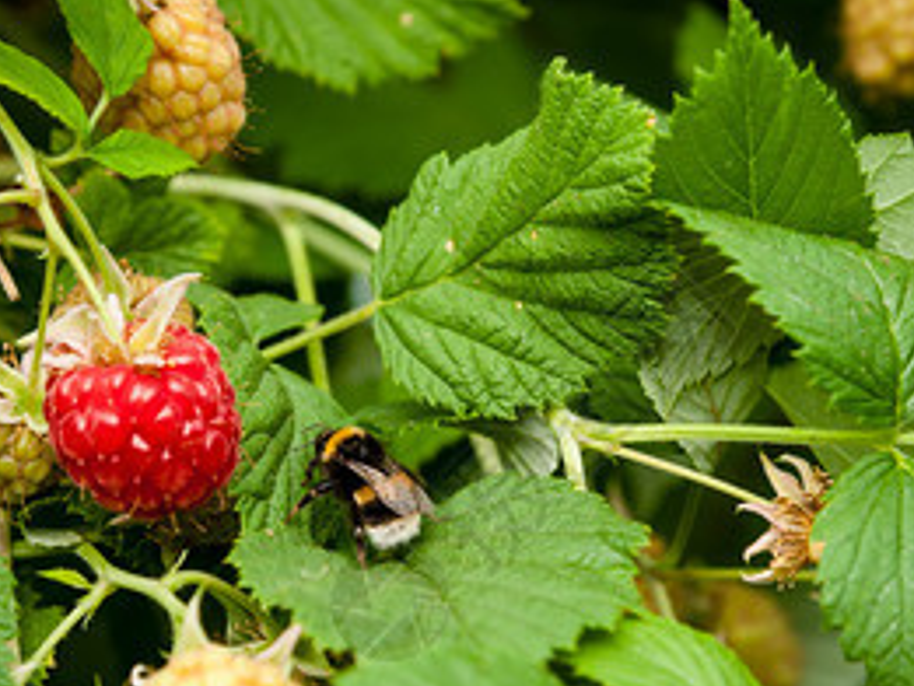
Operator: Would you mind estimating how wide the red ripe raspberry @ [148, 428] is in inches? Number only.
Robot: 0.8
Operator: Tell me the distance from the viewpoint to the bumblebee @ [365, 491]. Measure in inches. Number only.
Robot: 9.7
